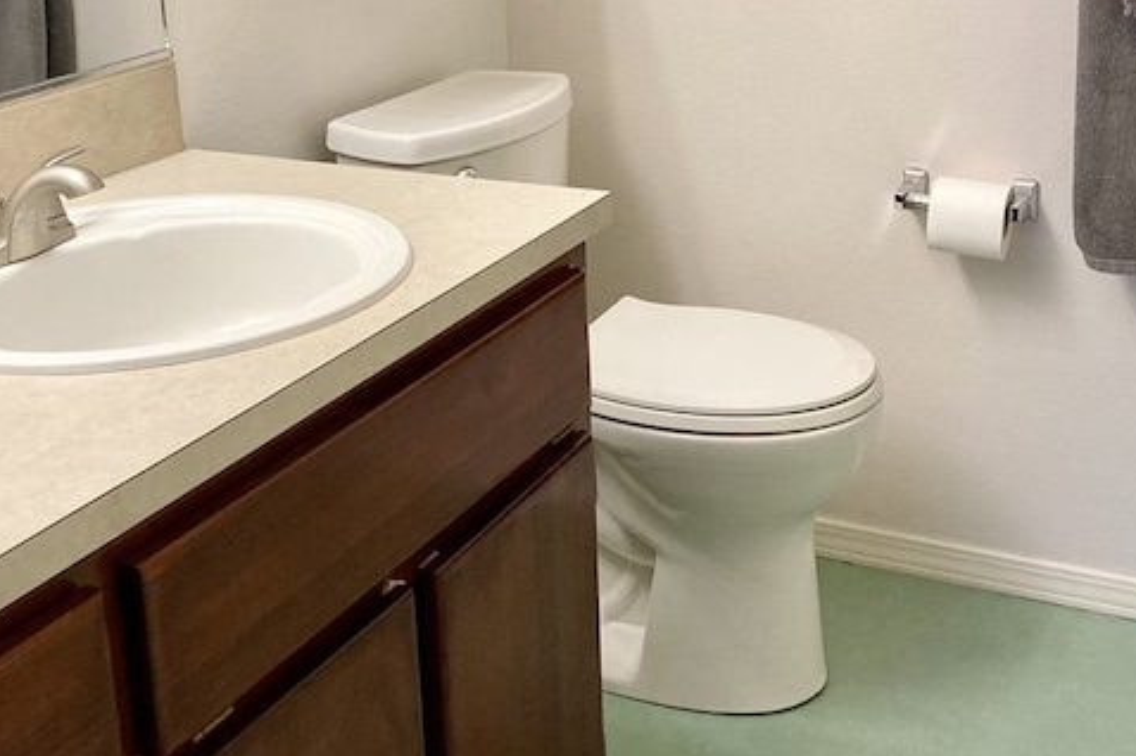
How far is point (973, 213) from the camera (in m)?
2.367
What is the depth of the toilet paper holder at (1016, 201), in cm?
246.5
